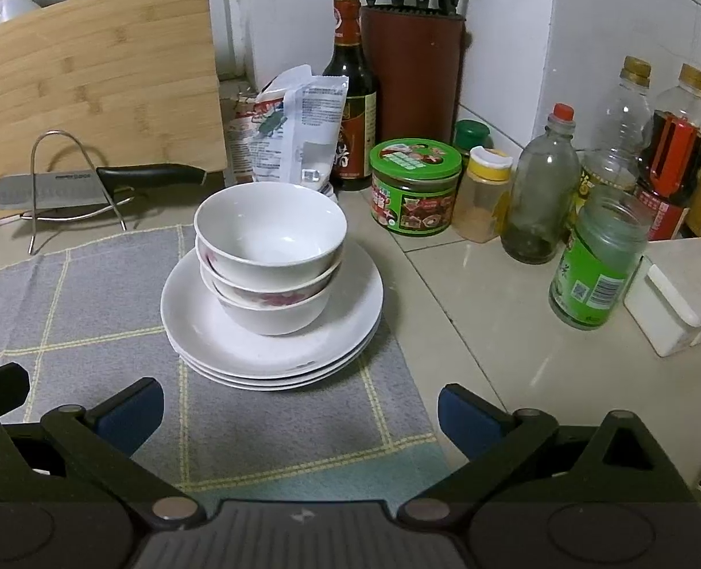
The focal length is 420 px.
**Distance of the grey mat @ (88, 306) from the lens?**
Depth: 36.8 centimeters.

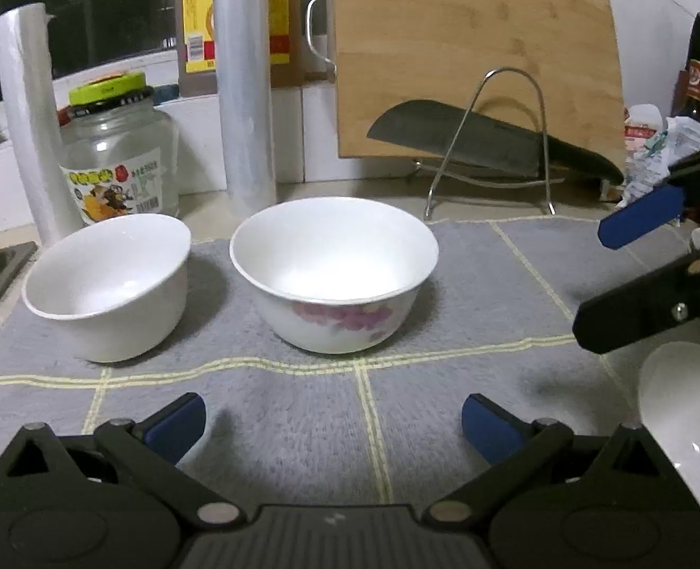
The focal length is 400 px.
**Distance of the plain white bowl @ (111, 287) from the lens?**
Depth: 23.3 centimeters.

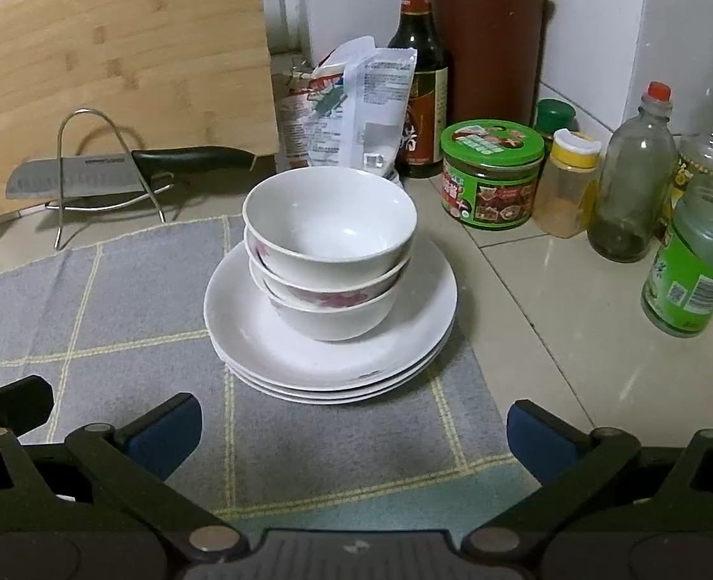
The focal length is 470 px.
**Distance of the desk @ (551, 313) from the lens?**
Depth: 36.8 centimeters.

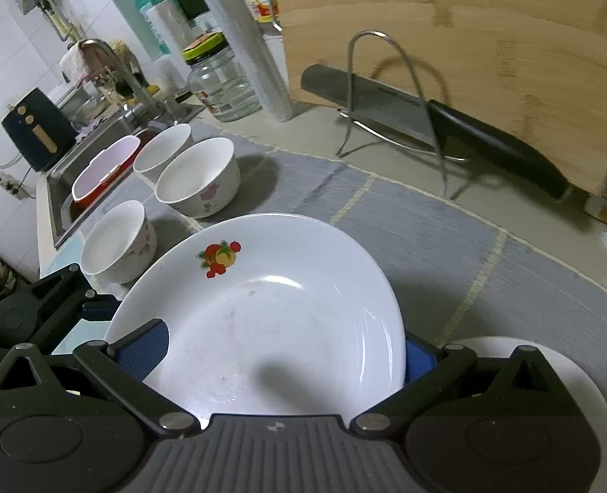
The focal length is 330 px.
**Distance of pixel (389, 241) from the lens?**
Depth: 27.8 centimeters.

